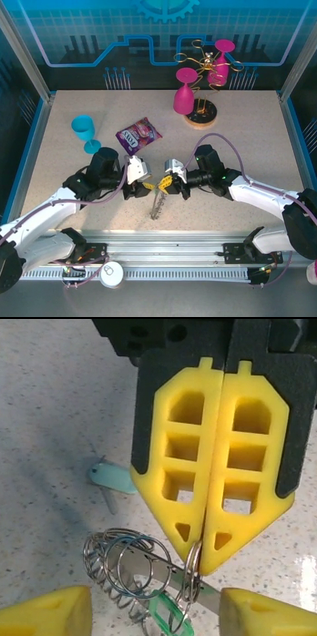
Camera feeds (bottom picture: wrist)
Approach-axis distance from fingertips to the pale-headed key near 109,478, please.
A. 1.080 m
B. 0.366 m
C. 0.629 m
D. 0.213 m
D

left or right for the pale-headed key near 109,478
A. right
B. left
B

